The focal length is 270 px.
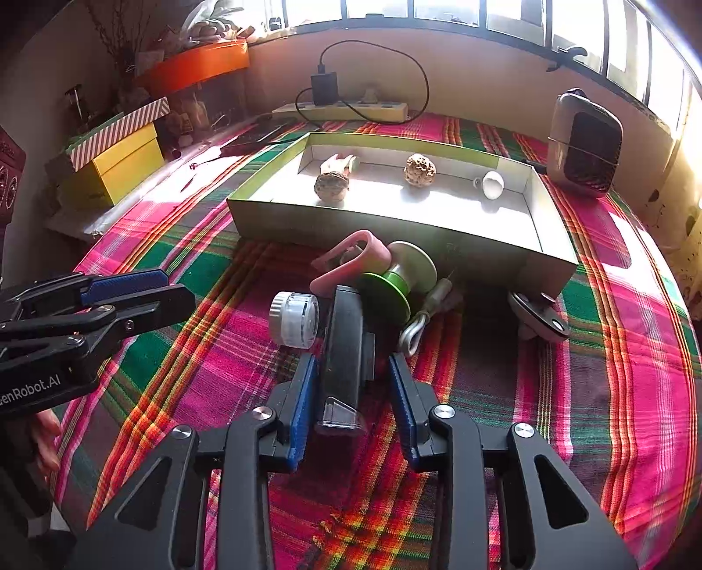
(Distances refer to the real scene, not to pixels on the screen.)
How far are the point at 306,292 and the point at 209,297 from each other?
0.069 meters

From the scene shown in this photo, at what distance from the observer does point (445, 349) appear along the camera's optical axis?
134 millimetres

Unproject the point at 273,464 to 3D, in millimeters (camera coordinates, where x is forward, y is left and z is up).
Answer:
(63, 21, -48)

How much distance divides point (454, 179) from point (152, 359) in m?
0.301

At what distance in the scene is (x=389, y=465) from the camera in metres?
0.098

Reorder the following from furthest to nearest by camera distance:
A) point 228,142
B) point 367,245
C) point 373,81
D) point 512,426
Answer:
1. point 373,81
2. point 228,142
3. point 367,245
4. point 512,426

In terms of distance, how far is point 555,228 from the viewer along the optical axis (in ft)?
0.506

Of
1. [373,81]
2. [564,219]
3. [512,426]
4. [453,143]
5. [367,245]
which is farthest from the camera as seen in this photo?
[373,81]

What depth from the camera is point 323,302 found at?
154 mm

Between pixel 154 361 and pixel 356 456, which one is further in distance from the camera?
pixel 154 361

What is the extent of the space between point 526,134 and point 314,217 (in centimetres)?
54.2

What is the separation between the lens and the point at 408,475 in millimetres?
95

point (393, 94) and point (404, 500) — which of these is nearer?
point (404, 500)

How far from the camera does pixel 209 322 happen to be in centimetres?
15.2

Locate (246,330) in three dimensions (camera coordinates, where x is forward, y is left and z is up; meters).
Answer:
(0.147, 0.059, -0.021)

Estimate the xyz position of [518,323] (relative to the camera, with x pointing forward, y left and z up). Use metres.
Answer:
(0.138, -0.101, -0.017)

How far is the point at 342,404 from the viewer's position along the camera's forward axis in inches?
3.74

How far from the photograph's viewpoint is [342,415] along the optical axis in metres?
0.093

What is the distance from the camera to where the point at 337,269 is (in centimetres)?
13.7

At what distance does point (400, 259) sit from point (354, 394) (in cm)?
7.1

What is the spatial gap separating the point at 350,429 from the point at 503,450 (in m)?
0.054

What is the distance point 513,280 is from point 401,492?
0.134 metres

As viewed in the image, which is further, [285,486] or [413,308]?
[413,308]
